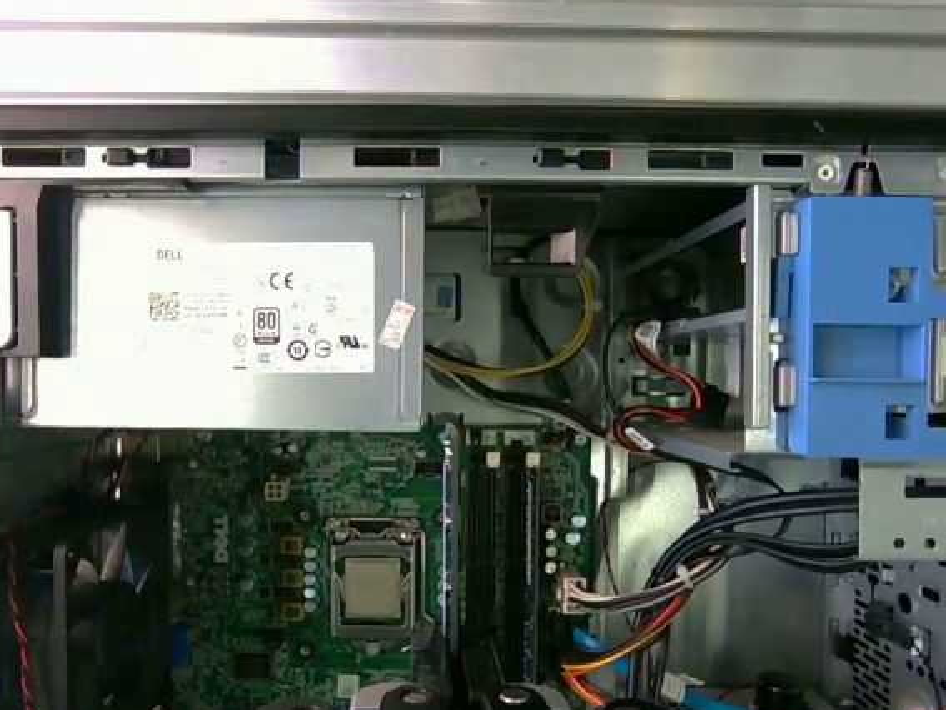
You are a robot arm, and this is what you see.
- if the fingers only open to 90 mm, is the white label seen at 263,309 too wide for them?
- No
- Considering the location of the white label seen at 263,309, what displacement along the camera's left/right, up/down and forward/back would the smaller sticker seen at 397,325 need to reach it?
- 44 mm left; 6 mm up; 1 mm forward
